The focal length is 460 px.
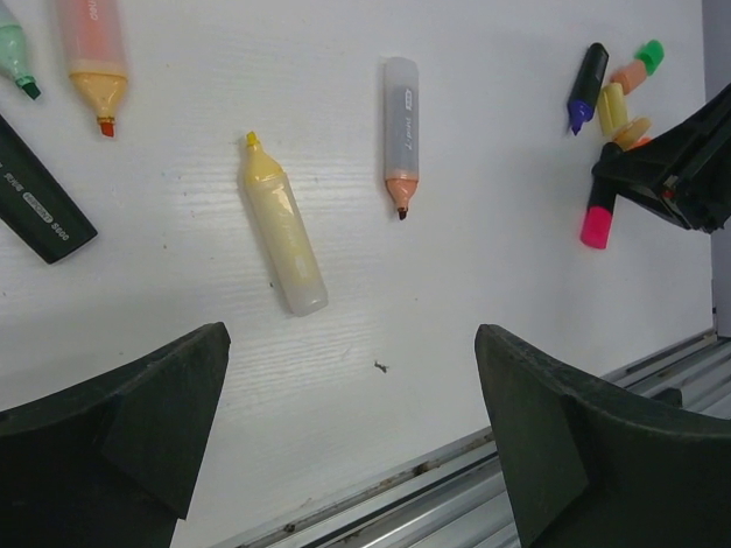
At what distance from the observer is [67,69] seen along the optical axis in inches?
7.99

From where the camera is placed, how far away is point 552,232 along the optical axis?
0.394 meters

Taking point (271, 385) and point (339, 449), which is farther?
point (339, 449)

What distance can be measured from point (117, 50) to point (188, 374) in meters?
0.168

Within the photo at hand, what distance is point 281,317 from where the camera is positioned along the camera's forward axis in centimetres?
26.0

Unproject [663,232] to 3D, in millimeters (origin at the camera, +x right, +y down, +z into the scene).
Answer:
(339, -47, 511)

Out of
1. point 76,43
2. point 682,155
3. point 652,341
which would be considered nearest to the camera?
point 76,43

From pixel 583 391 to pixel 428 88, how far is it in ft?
0.907

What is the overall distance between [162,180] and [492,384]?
0.183 meters

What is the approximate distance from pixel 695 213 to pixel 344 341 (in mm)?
301

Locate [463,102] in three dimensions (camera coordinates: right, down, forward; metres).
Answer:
(0.072, -0.126, 0.336)

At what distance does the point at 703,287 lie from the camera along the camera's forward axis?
0.571 m

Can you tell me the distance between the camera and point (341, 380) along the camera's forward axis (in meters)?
0.281

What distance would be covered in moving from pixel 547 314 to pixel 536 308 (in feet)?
0.052

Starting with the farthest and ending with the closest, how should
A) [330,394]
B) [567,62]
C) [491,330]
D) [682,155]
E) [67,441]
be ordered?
[567,62], [682,155], [330,394], [491,330], [67,441]

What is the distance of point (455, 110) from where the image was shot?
1.089 ft

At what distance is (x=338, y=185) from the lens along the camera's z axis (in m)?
0.279

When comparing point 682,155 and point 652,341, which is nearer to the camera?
point 682,155

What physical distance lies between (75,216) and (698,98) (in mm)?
671

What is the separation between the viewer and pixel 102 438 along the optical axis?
8.1 centimetres

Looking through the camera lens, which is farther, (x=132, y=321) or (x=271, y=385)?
(x=271, y=385)

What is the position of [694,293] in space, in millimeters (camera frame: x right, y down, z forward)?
(407, 24, 555)

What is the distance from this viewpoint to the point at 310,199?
26.9 cm
